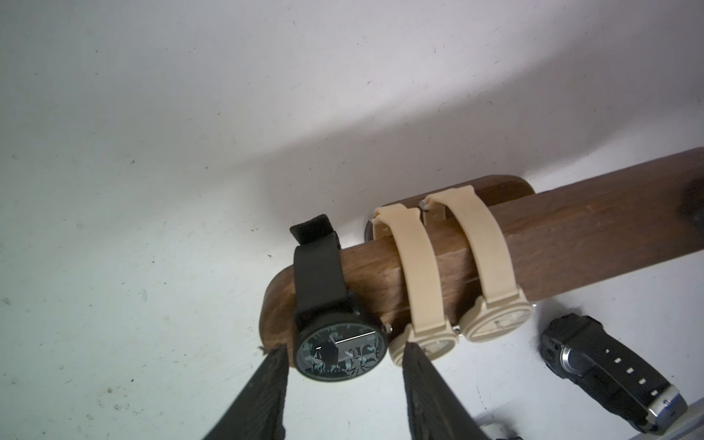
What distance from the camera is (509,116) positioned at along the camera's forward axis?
0.183m

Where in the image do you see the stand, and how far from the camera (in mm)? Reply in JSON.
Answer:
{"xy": [571, 235], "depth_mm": 114}

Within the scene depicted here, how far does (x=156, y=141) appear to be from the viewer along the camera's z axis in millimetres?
165

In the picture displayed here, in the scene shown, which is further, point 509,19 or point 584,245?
point 509,19

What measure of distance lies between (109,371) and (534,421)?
14.68 inches

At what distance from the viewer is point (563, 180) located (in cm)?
19.7

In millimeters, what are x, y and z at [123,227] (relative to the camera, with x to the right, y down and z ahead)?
(-157, 7, 172)

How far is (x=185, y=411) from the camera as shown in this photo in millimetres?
201

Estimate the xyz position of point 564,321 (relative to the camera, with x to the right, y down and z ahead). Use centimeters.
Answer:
(18.5, 8.3, 20.9)

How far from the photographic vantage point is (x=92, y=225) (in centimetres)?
17.0

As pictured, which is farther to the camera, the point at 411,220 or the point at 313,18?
the point at 313,18

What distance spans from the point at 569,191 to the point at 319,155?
0.471 feet

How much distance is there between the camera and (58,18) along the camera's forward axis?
150 mm

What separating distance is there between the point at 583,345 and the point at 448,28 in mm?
238

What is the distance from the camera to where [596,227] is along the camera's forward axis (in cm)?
11.4

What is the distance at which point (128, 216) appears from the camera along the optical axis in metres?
0.172

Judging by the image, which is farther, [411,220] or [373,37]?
[373,37]

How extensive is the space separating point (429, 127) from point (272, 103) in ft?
0.365

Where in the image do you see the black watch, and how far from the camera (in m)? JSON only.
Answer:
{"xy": [340, 352], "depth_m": 0.100}
